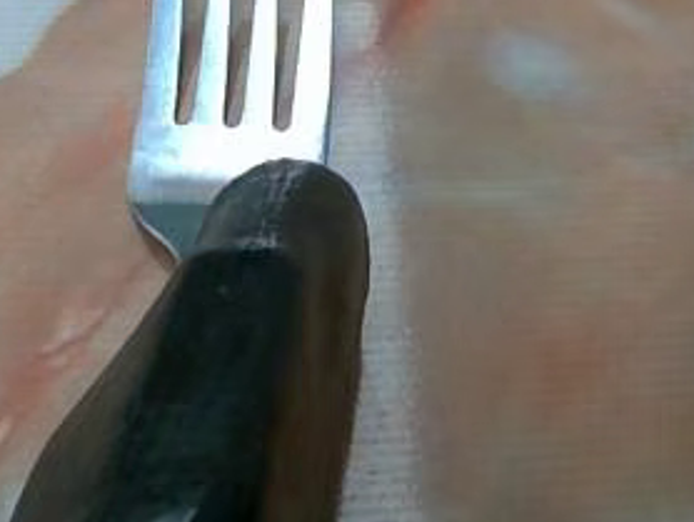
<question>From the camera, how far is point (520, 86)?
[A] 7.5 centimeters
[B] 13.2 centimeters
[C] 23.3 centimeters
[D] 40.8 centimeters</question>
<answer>B</answer>
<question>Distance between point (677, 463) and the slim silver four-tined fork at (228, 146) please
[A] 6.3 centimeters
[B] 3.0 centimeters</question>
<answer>A</answer>
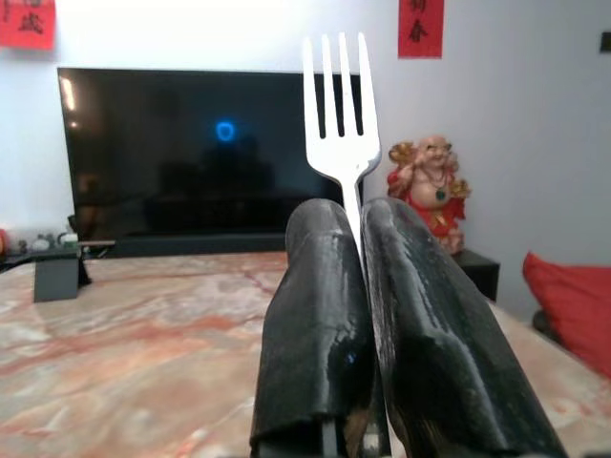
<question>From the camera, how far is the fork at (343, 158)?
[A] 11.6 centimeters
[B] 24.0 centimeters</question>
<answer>A</answer>
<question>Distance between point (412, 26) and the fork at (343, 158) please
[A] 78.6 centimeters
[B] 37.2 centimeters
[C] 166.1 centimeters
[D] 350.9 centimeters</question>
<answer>C</answer>
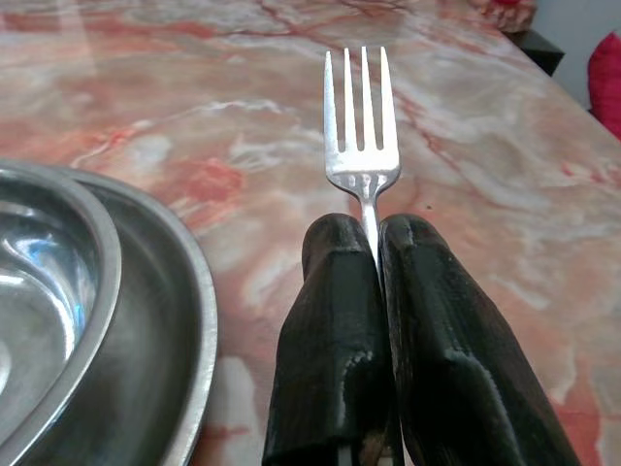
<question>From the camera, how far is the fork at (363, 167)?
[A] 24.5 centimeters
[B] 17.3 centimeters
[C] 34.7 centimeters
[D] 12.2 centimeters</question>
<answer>D</answer>
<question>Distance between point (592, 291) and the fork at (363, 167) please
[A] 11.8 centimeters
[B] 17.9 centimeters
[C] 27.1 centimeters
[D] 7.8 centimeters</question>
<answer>B</answer>
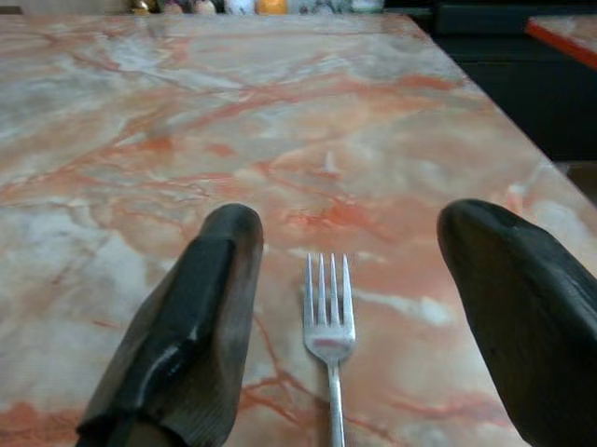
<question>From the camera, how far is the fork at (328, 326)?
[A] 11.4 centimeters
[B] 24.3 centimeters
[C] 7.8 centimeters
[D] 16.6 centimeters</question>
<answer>D</answer>
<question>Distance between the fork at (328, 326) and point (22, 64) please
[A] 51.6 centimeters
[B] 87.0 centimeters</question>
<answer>A</answer>
